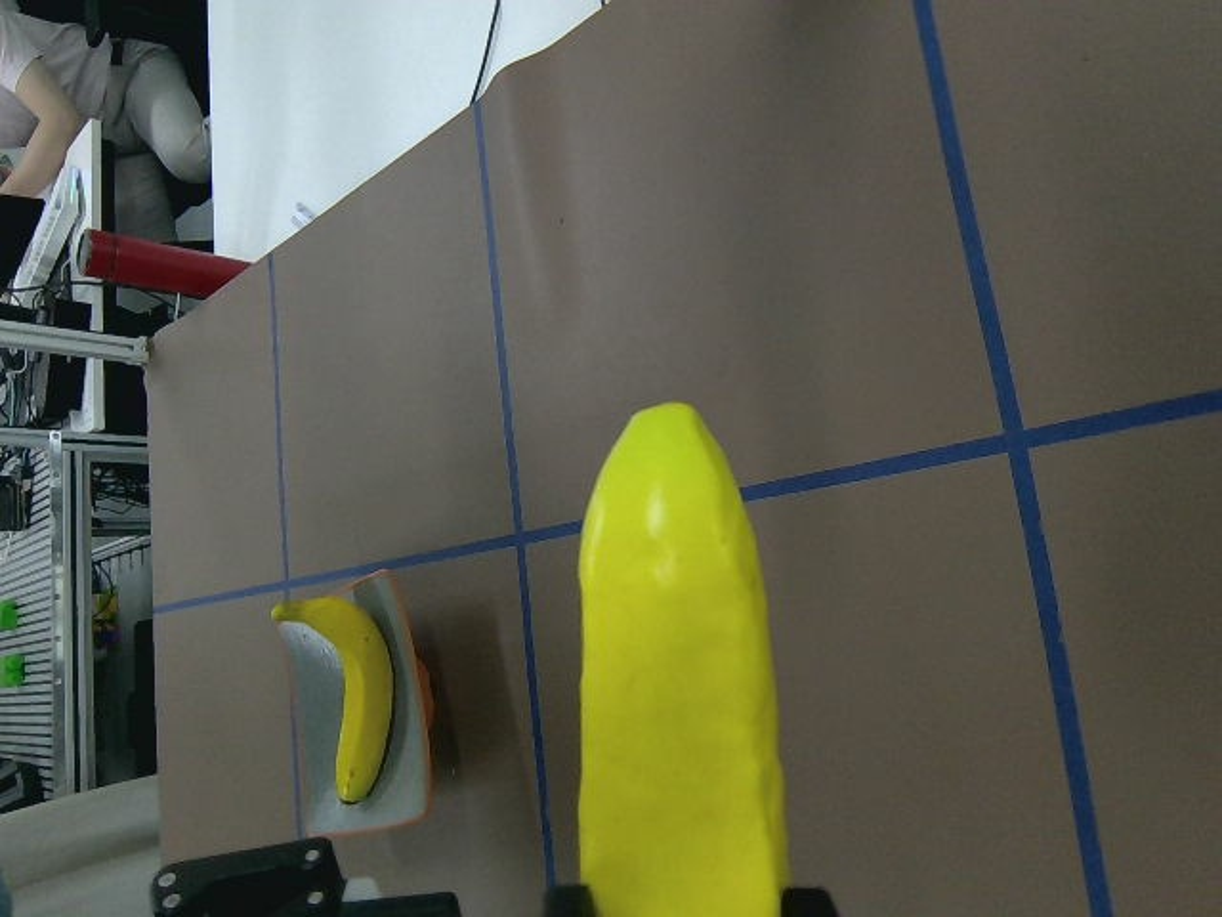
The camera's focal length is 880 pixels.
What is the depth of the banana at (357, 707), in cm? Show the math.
Real size: about 15.4 cm
Endpoints: (318, 598), (379, 767)
Apparent size = sqrt((379 - 318)^2 + (767 - 598)^2) = 180 px
Depth = focal length * real size / apparent size = 880 * 15.4 / 180 = 75.3 cm
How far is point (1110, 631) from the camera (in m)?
0.43
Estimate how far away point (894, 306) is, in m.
0.52
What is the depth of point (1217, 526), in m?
0.40
